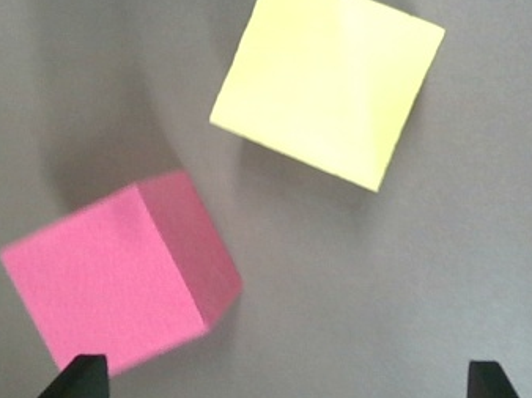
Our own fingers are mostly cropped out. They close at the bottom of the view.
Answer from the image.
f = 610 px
> how far do the fingers have to go forward to get to the yellow cube at 326,77
Answer in cm. Leave out the unit.
5.1
> Which way is the yellow cube at 326,77 from the fingertips, left or right, and how far, in cm? Leave out the unit. Count left as positive.
-1.0
> Does the end effector need a leftward or rightward shift to align with the red cube at 120,280?
left
> Along the approach direction, how far must the gripper still advance to reach the red cube at 120,280, in cm? Leave out the unit.
5.6
> Please tell me how far I should go up or down in the end effector's frame to center on the yellow cube at 326,77. Answer in cm. Leave out the unit. Use signs: + is up.
8.6
